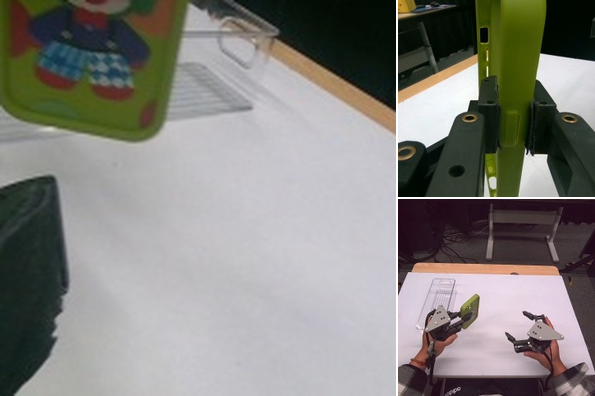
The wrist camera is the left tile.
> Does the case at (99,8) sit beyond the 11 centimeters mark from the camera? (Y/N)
Y
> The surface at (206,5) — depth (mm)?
Maybe 471 millimeters.
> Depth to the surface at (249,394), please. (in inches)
Estimated at 9.1 inches.
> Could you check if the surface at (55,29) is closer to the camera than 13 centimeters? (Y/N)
N
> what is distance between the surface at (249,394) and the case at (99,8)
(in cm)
That's roughly 17.4 centimeters.
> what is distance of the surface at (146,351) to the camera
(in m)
0.240 meters.
